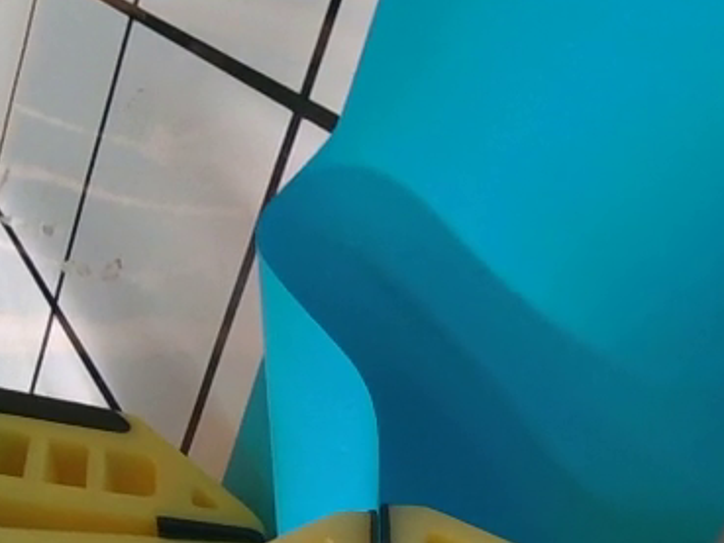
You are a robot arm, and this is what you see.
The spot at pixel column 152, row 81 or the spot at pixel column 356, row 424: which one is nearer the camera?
the spot at pixel column 356, row 424

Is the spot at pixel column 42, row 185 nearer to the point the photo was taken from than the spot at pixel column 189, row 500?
no

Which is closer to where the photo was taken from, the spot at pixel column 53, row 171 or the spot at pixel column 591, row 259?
the spot at pixel column 591, row 259

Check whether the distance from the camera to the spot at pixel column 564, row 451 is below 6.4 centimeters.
no

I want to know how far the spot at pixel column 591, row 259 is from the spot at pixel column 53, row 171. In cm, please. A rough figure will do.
roughly 22 centimeters

